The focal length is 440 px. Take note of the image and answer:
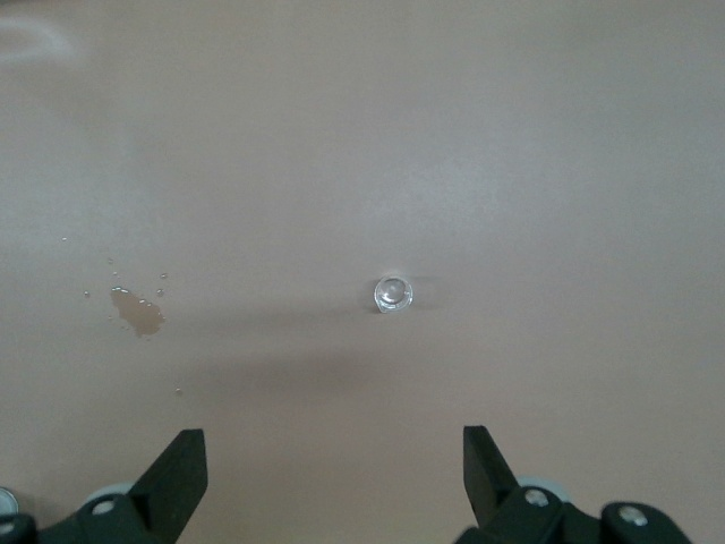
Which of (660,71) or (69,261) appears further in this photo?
(69,261)

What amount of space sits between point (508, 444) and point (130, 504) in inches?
25.38

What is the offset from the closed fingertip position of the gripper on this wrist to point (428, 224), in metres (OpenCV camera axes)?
(0.103, -0.130, 0.470)

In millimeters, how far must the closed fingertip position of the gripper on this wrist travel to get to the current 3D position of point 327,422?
528

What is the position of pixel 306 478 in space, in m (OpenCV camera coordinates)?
(-0.090, 0.316, 0.672)

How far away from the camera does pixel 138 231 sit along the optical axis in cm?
64.9

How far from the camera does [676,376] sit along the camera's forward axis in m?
0.639

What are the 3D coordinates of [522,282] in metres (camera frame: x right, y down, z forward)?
(0.229, 0.013, 0.636)

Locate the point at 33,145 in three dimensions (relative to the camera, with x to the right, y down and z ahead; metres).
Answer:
(-0.491, -0.189, 0.642)

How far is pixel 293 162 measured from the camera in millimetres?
632

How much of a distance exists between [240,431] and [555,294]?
51.4 cm

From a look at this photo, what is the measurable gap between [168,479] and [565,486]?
700 mm

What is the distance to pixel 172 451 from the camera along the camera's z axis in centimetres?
14.5

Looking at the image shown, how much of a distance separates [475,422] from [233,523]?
1.340 ft

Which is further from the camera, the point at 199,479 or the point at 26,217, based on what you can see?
the point at 26,217

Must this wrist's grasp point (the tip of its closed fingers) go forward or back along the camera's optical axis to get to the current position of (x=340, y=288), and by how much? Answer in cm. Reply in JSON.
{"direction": "forward", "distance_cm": 48.2}

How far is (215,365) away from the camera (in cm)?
66.2

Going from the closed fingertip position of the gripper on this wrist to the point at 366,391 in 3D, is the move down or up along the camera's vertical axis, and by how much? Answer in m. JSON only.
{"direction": "down", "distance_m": 0.117}

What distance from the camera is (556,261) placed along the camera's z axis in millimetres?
631

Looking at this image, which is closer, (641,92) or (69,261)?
(641,92)

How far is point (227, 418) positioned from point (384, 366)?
25.5 centimetres

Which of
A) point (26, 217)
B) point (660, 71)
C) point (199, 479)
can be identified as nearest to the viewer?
point (199, 479)

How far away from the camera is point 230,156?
2.083ft

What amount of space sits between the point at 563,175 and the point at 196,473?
621 millimetres

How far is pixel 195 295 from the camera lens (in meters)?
0.654

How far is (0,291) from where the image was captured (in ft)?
2.177

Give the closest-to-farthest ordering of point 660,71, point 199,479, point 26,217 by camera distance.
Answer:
1. point 199,479
2. point 660,71
3. point 26,217
